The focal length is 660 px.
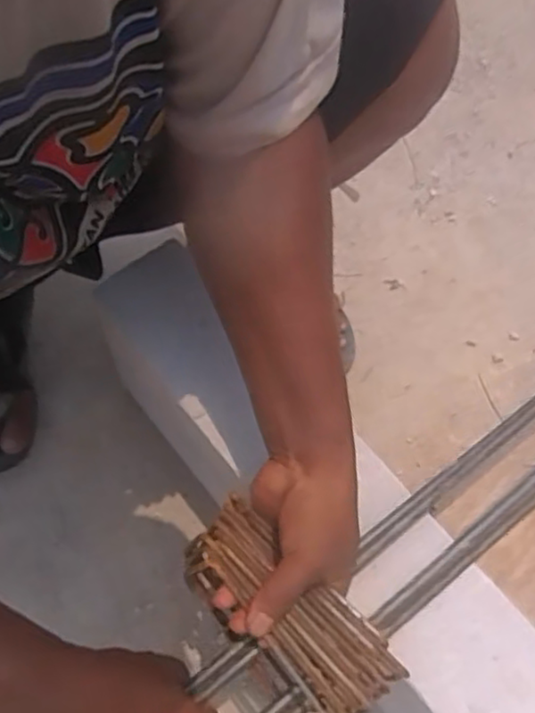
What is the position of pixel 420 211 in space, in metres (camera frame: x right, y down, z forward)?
(0.217, -0.205, 0.966)

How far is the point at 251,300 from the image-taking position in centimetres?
41.2

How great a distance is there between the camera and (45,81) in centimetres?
29.7

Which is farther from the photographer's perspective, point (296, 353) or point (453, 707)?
point (453, 707)

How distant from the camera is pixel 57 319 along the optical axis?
777 mm

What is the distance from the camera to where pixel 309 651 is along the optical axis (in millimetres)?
429

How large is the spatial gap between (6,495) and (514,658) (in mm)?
551

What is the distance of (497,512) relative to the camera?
53.2cm

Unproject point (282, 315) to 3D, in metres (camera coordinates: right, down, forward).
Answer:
(0.009, -0.024, 0.407)

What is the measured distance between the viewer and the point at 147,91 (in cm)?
34.4

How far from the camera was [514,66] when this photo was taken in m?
1.12

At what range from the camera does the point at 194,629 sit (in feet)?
2.22

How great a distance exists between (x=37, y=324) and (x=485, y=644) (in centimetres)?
57.7

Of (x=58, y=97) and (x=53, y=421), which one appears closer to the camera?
(x=58, y=97)

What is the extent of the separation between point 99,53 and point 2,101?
0.155 ft

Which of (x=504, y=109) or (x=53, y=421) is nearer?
(x=53, y=421)

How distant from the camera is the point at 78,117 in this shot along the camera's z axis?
1.052ft

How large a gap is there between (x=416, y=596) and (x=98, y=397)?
43.6 centimetres

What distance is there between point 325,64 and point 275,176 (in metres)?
0.07

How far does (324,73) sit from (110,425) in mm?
501

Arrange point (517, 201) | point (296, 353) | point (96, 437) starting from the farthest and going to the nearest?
1. point (517, 201)
2. point (96, 437)
3. point (296, 353)

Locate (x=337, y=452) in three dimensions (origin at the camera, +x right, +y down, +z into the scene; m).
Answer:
(0.045, 0.063, 0.428)

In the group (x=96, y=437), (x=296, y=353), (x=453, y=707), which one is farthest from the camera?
(x=96, y=437)
